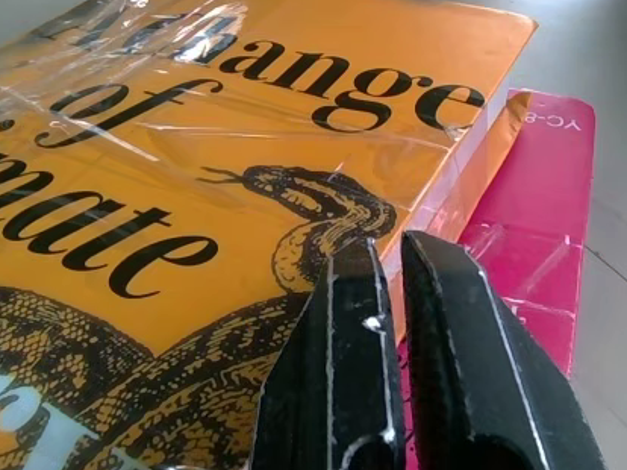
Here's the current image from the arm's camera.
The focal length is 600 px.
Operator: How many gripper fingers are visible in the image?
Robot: Two fingers.
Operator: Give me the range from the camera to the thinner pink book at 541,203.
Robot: 16.4 centimeters
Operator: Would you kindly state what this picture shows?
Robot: The picture shows a black two-fingered gripper positioned over an orange, plastic-covered book with a snake on its cover, beside a flat pink item on a grey surface.
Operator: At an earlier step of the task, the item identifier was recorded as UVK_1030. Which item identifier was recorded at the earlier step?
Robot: UVK_1030.
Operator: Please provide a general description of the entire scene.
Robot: An orange book with large black lettering and an illustration of a patterned snake lies on a pale grey surface, with a clear, shiny plastic covering over it. A bright pink item lies partly beneath it on the right. Two dark gripper fingers with worn edges extend into the view from the bottom.
